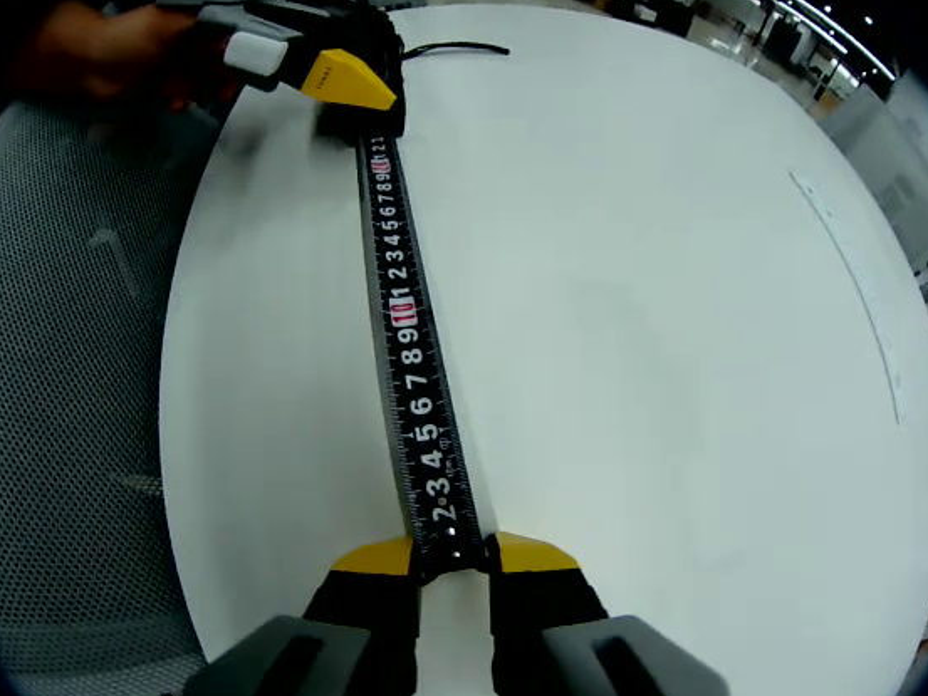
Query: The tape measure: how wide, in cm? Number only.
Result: 2.4
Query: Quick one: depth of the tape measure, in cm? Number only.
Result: 12.6
